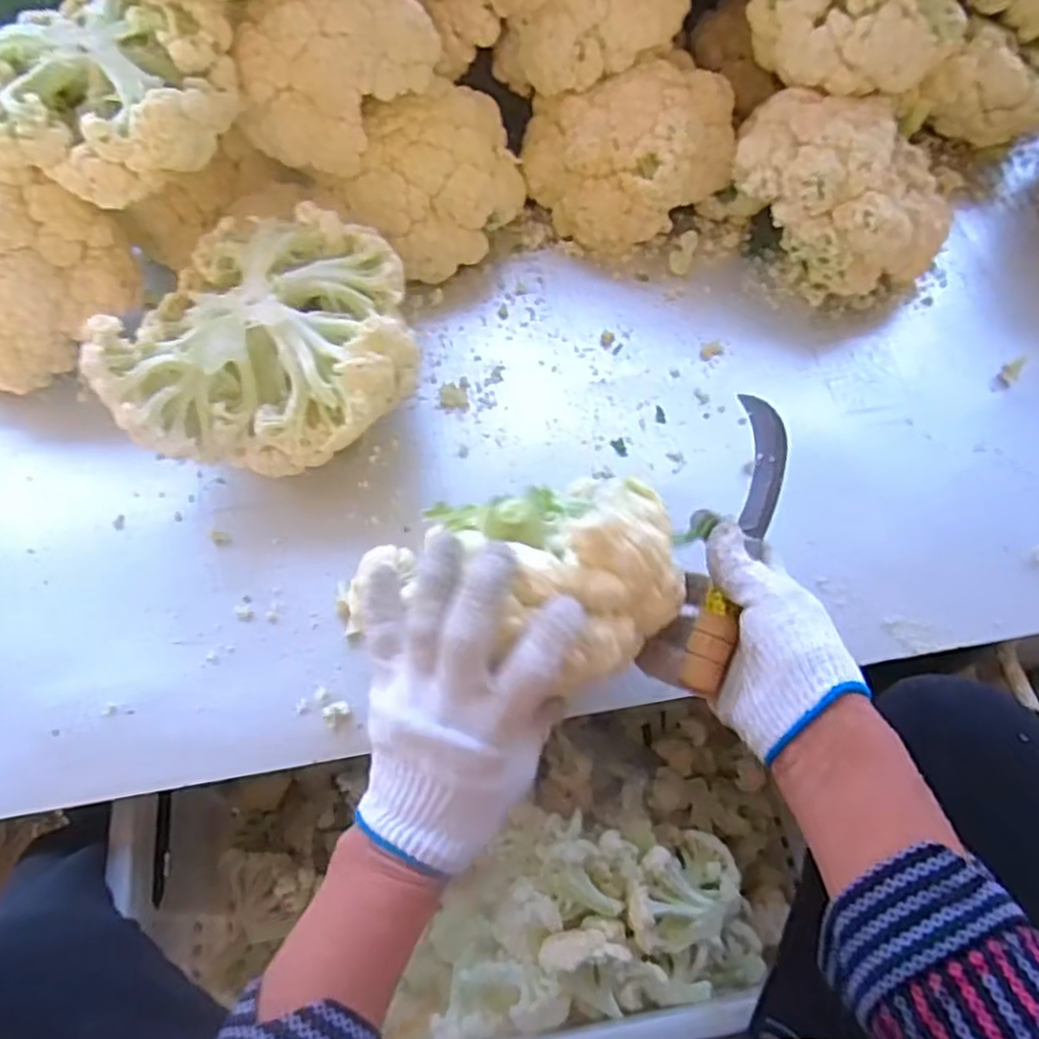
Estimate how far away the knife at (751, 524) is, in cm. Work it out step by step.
Edges: (768, 402), (707, 695)
Actual size across the view ≈ 17.7 cm
Size in pixels = √((768 - 707)² + (695 - 402)²) = 299 px
Focal length ≈ 750 px
Distance = focal length × actual size / size in pixels = 750 × 17.7 / 299 = 44.4 cm
